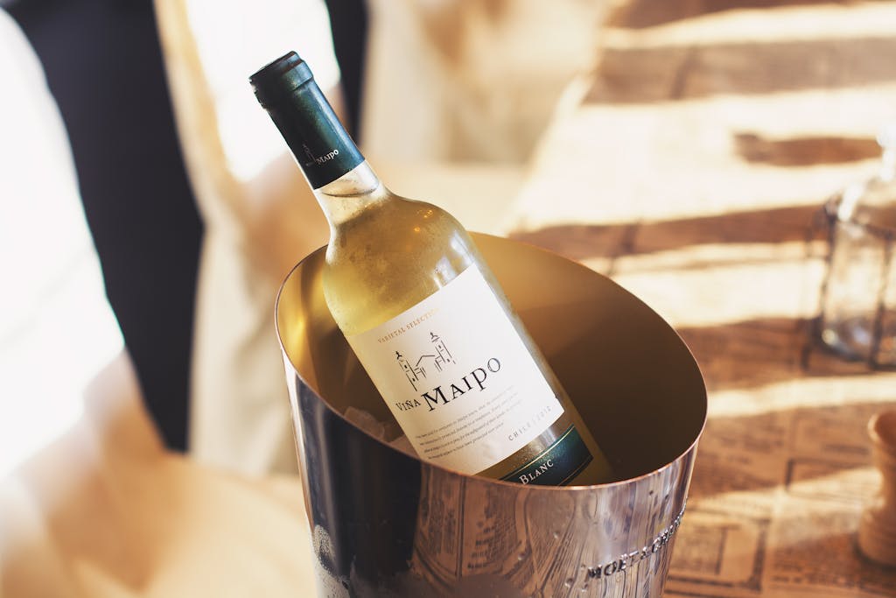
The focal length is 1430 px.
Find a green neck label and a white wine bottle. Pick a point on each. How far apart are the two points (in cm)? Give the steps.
Green neck label: pixel (314, 135), depth ≈ 67.7 cm
White wine bottle: pixel (430, 313), depth ≈ 66.9 cm
Offset across the image ≈ 10.1 cm
Depth offset = 67.7 − 66.9 = 0.8 cm
Total distance = √(offset across the image² + depth offset²) = √(10.1² + 0.8²) = 10.1 cm
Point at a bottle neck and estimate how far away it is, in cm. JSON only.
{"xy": [316, 140], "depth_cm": 67.9}
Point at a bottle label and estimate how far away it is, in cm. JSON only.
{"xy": [458, 376], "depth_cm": 67.4}
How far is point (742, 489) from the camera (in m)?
0.910
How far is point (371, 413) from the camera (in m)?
0.774
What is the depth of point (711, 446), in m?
0.950
